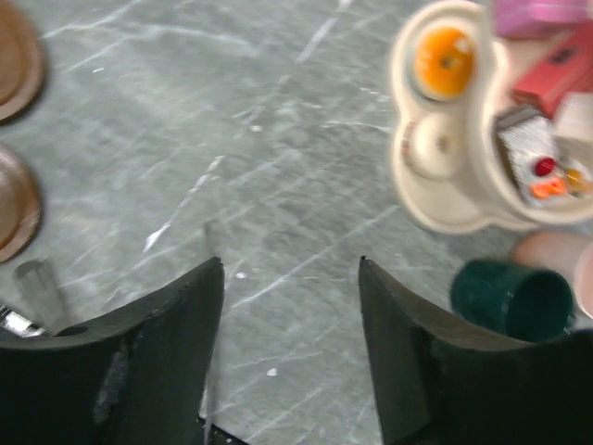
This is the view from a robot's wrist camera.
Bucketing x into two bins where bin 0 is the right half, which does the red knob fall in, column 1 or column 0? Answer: column 0
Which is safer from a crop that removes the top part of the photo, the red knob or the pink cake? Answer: the red knob
